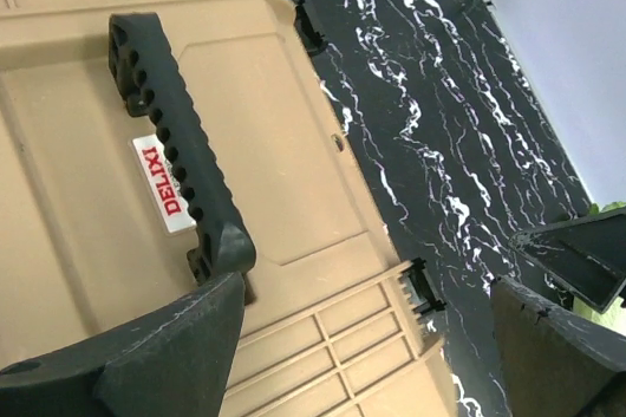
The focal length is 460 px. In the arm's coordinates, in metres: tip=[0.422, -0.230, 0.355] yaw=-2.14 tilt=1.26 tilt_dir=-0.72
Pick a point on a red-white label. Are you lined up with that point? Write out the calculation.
Red-white label: at (157, 168)
Going straight down, the gripper lands at: (267, 328)
Gap right in the picture ≈ -0.068 m
Gap up in the picture ≈ 0.088 m
Picture right, in the arm's axes = (cos(yaw), sin(yaw)) = (cos(-2.14), sin(-2.14)) = (-0.539, -0.842)
Picture up, in the arm's axes = (-sin(yaw), cos(yaw)) = (0.842, -0.539)
Move = gap right × picture right + gap up × picture up = -0.068 × (-0.539, -0.842) + 0.088 × (0.842, -0.539) = (0.111, 0.010) m
New position = tip + move = (0.422, -0.230) + (0.111, 0.010) = (0.533, -0.220) m
Length of the move = √(0.111² + 0.010²) = 0.111 m
Lined up (within 0.02 m)? 0.111 ≥ 0.02, so no
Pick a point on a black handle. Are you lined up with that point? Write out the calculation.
Black handle: at (144, 67)
Going straight down, the gripper lands at: (267, 328)
Gap right in the picture ≈ -0.081 m
Gap up in the picture ≈ 0.111 m
Picture right, in the arm's axes = (cos(yaw), sin(yaw)) = (cos(-2.14), sin(-2.14)) = (-0.539, -0.842)
Picture up, in the arm's axes = (-sin(yaw), cos(yaw)) = (0.842, -0.539)
Move = gap right × picture right + gap up × picture up = -0.081 × (-0.539, -0.842) + 0.111 × (0.842, -0.539) = (0.137, 0.008) m
New position = tip + move = (0.422, -0.230) + (0.137, 0.008) = (0.559, -0.222) m
Length of the move = √(0.137² + 0.008²) = 0.137 m
Lined up (within 0.02 m)? 0.137 ≥ 0.02, so no
